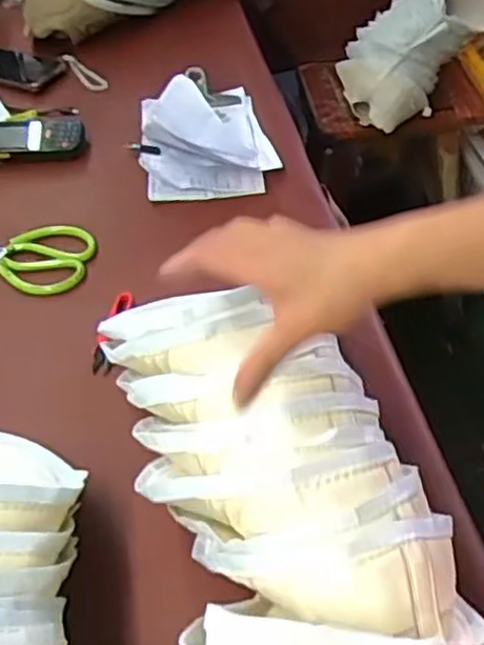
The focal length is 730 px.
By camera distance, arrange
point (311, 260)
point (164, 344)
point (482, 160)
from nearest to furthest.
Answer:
point (311, 260) → point (164, 344) → point (482, 160)

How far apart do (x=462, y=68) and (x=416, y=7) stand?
13.8cm

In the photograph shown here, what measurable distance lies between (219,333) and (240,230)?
98 mm

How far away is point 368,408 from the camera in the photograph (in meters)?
0.584

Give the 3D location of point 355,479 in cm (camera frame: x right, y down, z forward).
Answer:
(7.9, 10.8, 51.2)

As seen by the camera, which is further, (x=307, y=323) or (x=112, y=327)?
(x=112, y=327)

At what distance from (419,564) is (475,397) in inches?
42.85

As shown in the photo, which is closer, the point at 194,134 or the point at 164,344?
the point at 164,344

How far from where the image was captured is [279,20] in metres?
1.343

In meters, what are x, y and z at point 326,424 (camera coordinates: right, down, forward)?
(0.062, 0.073, 0.534)

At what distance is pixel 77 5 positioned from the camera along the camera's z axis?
1.102 m

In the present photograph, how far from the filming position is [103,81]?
1.080 m

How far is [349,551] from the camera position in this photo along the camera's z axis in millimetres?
473

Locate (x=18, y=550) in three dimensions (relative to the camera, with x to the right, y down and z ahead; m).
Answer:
(-0.150, 0.153, 0.517)

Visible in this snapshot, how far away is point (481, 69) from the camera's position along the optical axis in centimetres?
127.5

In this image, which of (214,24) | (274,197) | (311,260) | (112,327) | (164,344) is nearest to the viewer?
(311,260)

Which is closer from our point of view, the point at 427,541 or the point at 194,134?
the point at 427,541

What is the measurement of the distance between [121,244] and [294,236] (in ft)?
1.413

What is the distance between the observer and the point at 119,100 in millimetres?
1064

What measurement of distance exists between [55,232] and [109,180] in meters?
0.109

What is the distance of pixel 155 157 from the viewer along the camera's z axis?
0.952 m

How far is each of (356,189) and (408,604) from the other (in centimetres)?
142.6

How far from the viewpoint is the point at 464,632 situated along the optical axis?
20.38 inches
